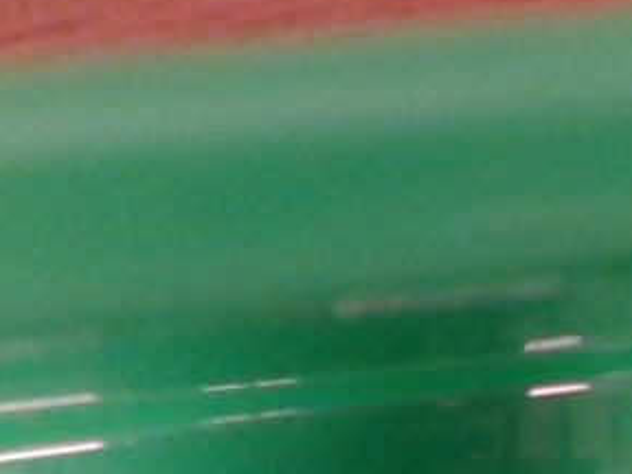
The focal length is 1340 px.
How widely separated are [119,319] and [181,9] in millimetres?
44

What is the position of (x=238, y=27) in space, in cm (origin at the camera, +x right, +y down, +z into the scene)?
(-1.1, -2.9, 18.9)

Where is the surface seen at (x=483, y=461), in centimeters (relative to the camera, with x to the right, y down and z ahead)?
(2.4, 3.2, 18.7)

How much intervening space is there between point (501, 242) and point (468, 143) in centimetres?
1.5

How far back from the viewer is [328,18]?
19.0cm

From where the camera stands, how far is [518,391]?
0.187 m

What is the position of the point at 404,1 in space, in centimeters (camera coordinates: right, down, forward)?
(1.3, -3.3, 19.0)

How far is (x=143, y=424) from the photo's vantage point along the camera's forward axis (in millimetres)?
186

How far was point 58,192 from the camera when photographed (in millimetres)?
187

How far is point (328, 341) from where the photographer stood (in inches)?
7.36

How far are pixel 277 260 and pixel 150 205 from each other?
0.062 feet

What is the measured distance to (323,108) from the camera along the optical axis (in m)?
0.189

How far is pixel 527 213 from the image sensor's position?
0.188 m

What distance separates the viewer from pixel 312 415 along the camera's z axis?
186mm

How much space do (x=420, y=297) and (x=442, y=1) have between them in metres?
0.042

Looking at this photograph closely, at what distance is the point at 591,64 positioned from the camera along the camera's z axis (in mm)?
190

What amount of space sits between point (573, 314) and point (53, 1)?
8.4 centimetres
